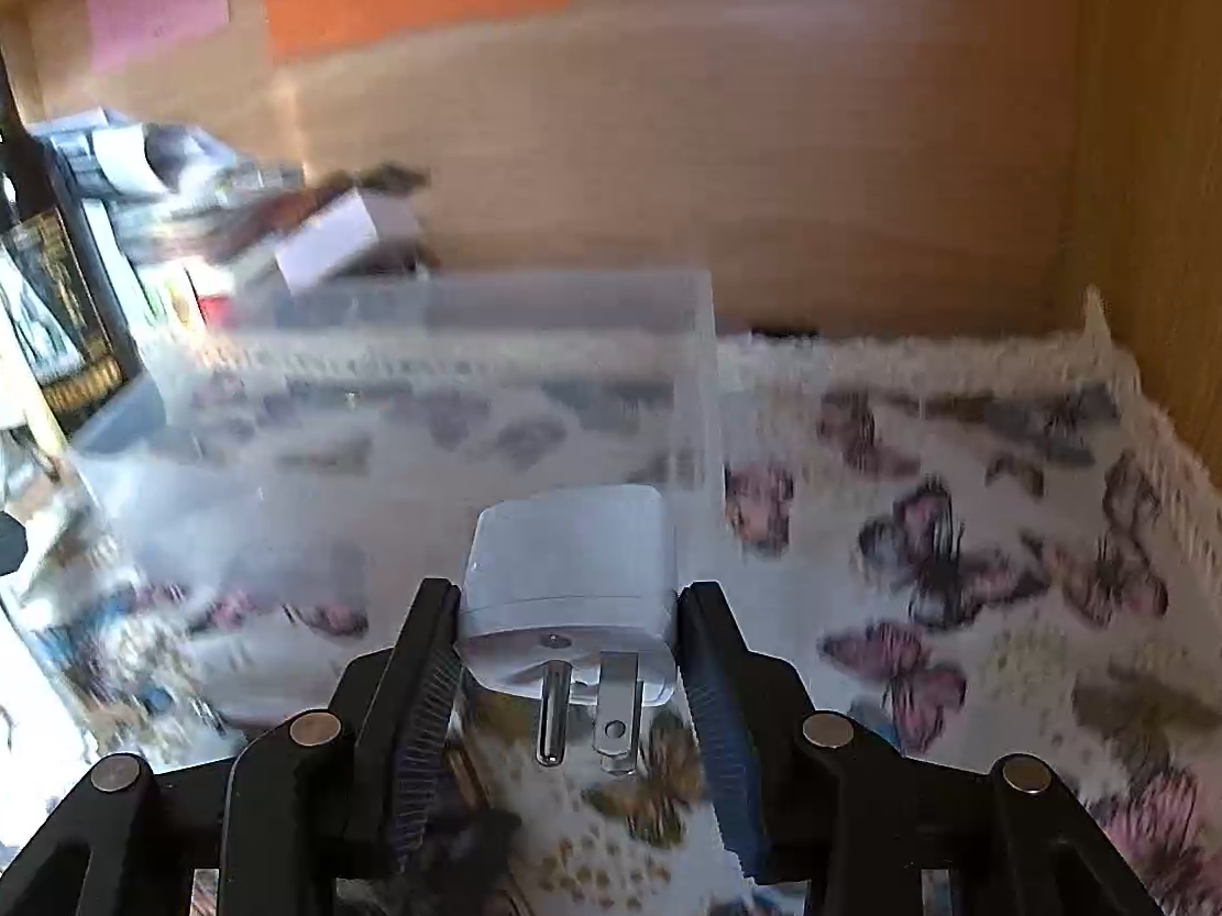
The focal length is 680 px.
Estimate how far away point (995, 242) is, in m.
0.356
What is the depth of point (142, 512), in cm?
29.8
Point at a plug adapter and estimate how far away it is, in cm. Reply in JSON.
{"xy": [573, 589], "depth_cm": 10.3}
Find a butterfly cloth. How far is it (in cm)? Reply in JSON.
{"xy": [1024, 589], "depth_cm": 21.5}
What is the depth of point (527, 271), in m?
0.437
